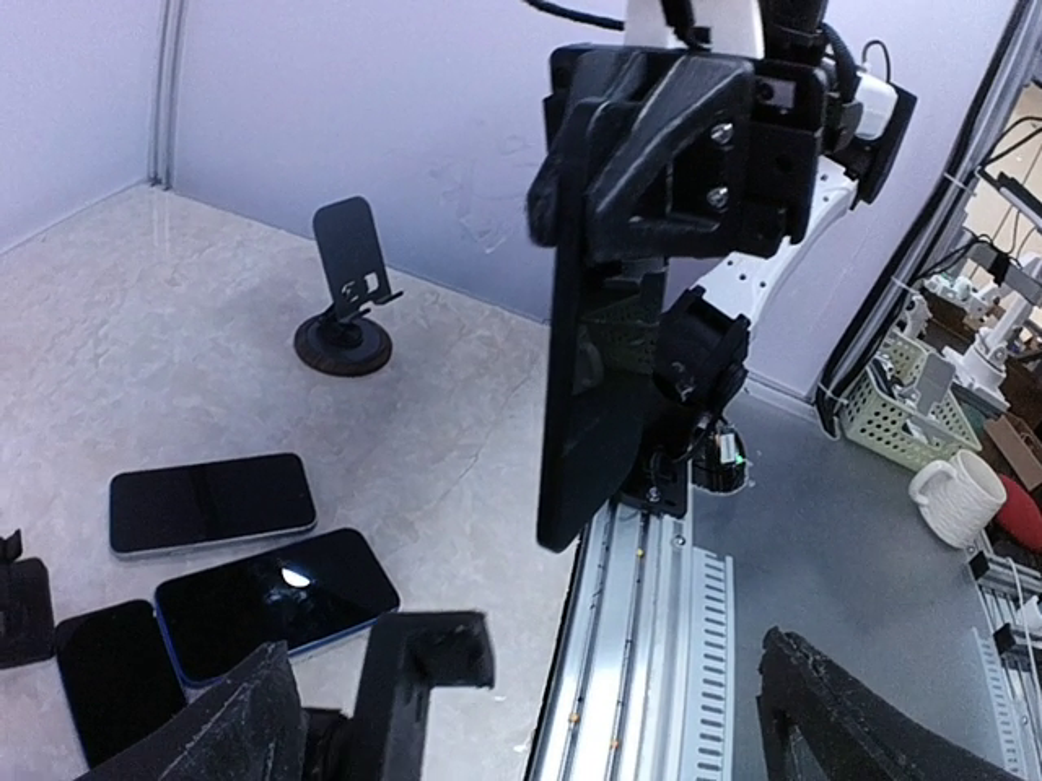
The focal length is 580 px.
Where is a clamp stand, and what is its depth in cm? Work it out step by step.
Pixel: (337, 342)
Opposite edges: (338, 374), (366, 200)
Apparent size = sqrt((366 - 338)**2 + (374 - 200)**2) = 176 px
Actual size ~ 15.5 cm
Depth = focal length * actual size / apparent size = 580 * 15.5 / 176 = 51.1 cm
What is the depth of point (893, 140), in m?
0.405
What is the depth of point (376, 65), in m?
0.601
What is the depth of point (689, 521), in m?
0.475
